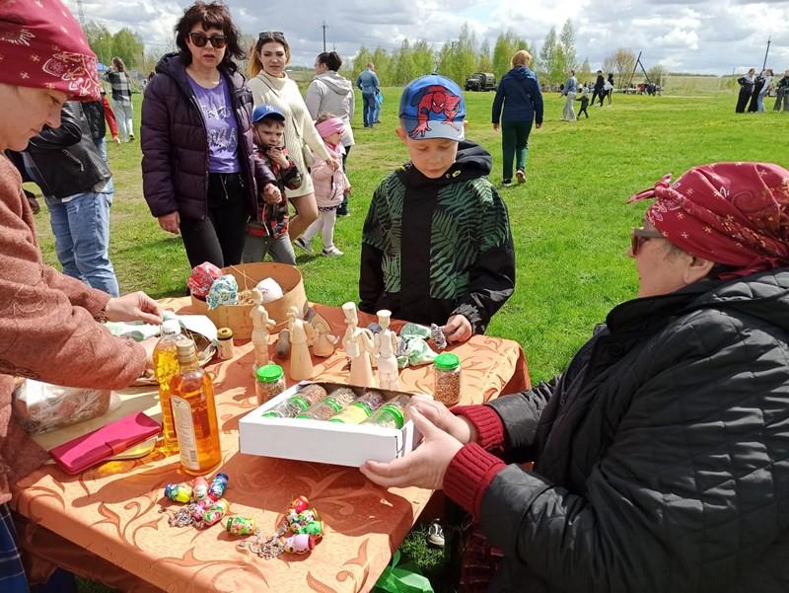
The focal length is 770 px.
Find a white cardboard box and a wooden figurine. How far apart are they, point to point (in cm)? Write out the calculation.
White cardboard box: at (322, 436), depth ≈ 112.4 cm
Wooden figurine: at (358, 348), depth ≈ 137.5 cm
Difference in the image plane ≈ 11.9 cm
Depth difference = 137.5 − 112.4 = 25.1 cm
Distance = √(difference in the image plane² + depth difference²) = √(11.9² + 25.1²) = 27.8 cm
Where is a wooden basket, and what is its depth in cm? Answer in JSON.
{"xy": [249, 283], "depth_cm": 176.5}
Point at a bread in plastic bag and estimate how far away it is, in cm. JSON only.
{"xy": [58, 405], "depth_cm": 123.2}
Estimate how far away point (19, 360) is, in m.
1.106
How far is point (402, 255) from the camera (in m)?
1.800
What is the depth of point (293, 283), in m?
1.723
